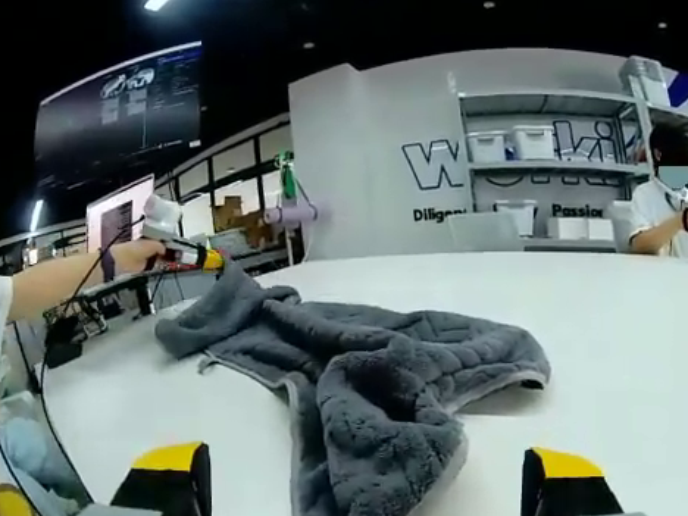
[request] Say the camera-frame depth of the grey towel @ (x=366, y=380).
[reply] 19.3 cm
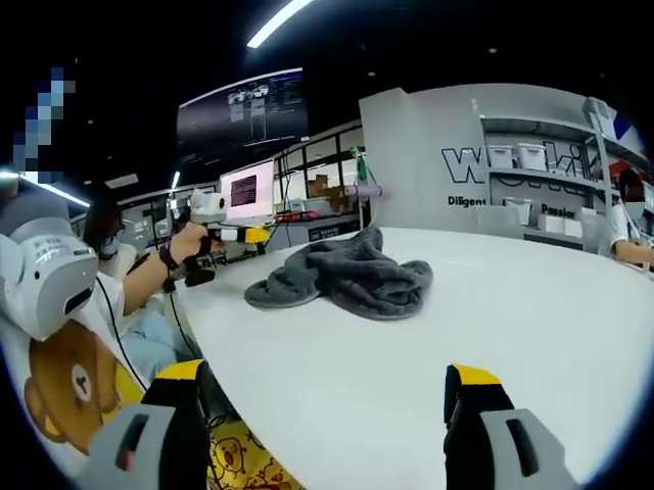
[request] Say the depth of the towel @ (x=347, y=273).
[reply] 37.0 cm
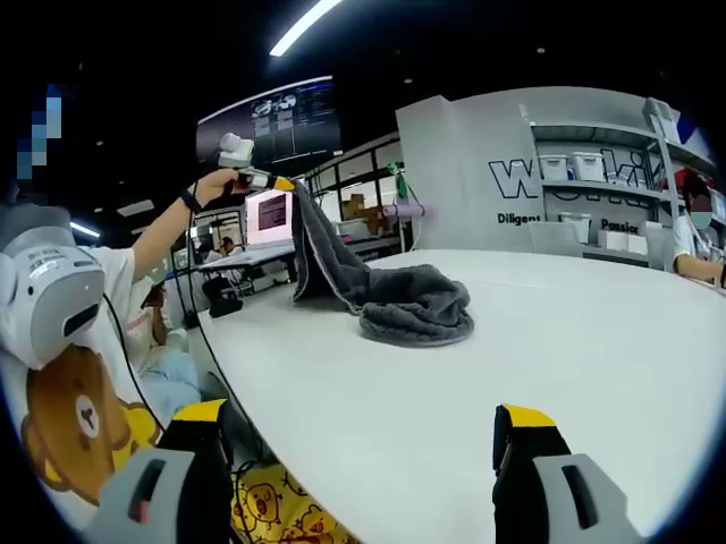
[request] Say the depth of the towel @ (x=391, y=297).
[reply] 37.8 cm
